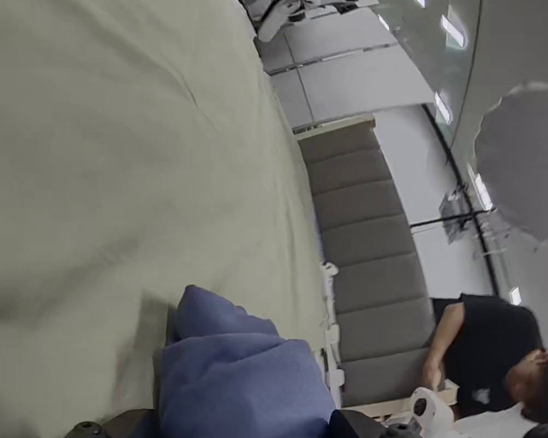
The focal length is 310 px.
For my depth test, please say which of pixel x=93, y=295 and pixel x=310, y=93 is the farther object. pixel x=310, y=93
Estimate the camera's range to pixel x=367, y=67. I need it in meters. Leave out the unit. 3.06
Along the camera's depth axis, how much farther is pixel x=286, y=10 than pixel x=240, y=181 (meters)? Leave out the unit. 1.91
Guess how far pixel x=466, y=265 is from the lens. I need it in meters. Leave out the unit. 5.79
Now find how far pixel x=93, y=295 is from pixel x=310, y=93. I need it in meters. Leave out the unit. 3.33
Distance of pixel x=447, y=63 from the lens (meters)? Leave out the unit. 7.29
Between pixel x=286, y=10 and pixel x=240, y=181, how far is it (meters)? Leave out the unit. 2.56
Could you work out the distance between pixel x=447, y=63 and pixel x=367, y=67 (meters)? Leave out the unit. 6.37
